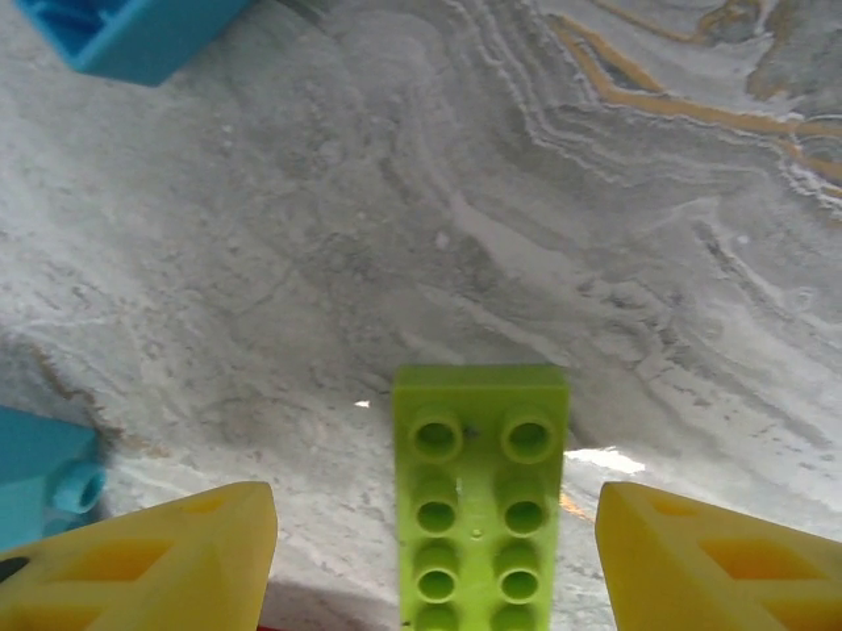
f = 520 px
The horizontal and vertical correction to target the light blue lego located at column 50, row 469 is 7 cm left and 1 cm up.
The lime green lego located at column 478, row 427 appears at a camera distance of 9 cm.
